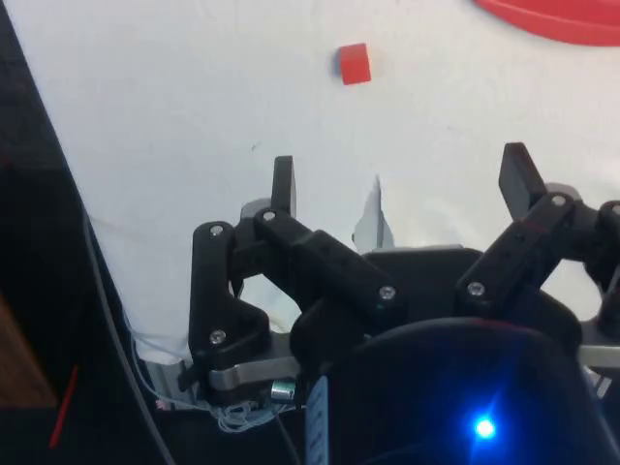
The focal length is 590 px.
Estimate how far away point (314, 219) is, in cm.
77.7
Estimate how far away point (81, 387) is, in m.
1.156
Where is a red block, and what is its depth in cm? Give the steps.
Position in the image: (354, 55)
Edges: (351, 46), (357, 82)
Size in the image = √((357 - 351)² + (82 - 46)²) = 36 px
Actual size ≈ 3.7 cm
Distance = focal length × actual size / size in the image = 590 × 3.7 / 36 = 60.6 cm
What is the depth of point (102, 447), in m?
1.086
